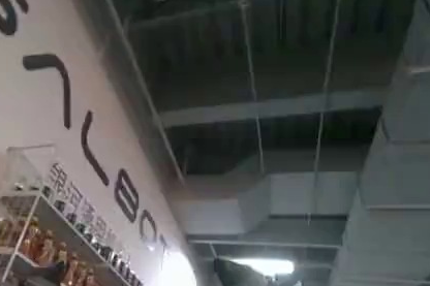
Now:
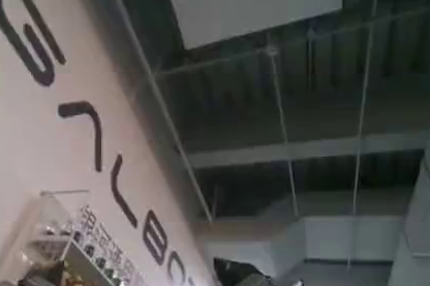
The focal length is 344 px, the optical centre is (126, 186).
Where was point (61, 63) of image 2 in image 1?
[24, 12]
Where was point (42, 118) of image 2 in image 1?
[6, 70]
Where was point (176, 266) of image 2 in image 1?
[147, 224]
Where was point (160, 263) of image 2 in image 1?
[132, 221]
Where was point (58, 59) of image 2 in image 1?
[21, 7]
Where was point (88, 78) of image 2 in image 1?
[54, 29]
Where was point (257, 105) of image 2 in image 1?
[228, 62]
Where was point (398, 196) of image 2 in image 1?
[355, 153]
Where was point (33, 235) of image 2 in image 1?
[1, 191]
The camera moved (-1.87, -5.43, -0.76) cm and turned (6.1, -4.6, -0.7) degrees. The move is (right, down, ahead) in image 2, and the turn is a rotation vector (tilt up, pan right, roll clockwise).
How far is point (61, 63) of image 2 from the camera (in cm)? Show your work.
Match in image 1: (24, 12)
Lens distortion: small
Without the rotation = (24, 12) rotated by (-6.1, 4.6, 0.7) degrees = (59, 58)
Disparity in y = 58 - 63 = -5 px, too small to triangulate
Depth by eye ≈ 258.4 cm
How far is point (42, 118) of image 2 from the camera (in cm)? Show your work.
Match in image 1: (6, 70)
Lens distortion: small
Without the rotation = (6, 70) rotated by (-6.1, 4.6, 0.7) degrees = (40, 111)
Disparity in y = 111 - 118 = -7 px, too small to triangulate
Depth by eye ≈ 235.3 cm
